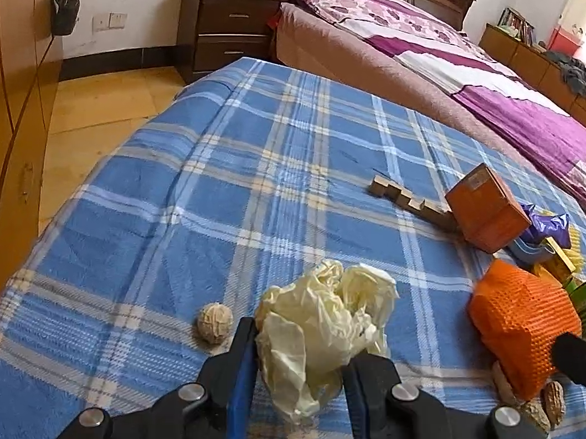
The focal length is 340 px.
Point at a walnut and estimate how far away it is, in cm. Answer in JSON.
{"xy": [214, 325], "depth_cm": 14.1}
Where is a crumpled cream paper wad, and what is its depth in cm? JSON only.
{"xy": [324, 318], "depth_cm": 9.3}
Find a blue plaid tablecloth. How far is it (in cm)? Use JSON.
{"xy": [196, 207], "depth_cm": 19.4}
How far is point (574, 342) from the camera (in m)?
0.117
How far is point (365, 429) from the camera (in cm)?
7.0
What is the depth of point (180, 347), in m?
0.137
